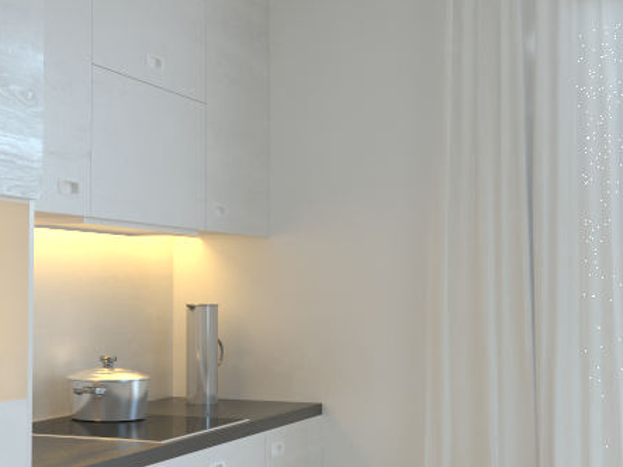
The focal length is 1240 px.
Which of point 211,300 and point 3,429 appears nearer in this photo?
point 3,429

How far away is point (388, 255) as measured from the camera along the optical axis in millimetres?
4487

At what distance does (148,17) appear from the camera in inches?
144

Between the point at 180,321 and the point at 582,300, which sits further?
the point at 180,321

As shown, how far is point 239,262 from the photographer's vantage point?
4.66 m

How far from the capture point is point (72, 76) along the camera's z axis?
3.21m

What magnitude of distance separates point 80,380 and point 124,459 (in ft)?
2.52

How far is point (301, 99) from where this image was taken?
461cm

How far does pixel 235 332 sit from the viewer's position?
466 cm

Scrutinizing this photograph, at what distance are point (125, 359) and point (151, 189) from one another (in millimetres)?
911

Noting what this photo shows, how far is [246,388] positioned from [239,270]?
0.44m

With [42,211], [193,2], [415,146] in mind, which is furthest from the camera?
[415,146]

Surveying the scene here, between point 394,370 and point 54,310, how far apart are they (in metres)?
1.27

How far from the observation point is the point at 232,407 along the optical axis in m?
4.33

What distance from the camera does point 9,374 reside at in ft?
8.70

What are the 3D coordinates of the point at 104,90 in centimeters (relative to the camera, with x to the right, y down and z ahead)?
(-57, -39, 339)

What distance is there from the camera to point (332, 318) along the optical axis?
14.9 ft

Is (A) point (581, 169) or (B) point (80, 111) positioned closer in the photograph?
(B) point (80, 111)

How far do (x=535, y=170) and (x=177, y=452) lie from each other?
1634 mm

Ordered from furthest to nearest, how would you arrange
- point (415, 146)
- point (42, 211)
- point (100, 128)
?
point (415, 146)
point (100, 128)
point (42, 211)

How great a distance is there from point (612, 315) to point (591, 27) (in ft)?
3.11

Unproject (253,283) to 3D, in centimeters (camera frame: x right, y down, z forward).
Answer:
(-22, 19, 464)

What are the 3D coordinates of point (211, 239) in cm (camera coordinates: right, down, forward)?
(-38, 2, 470)
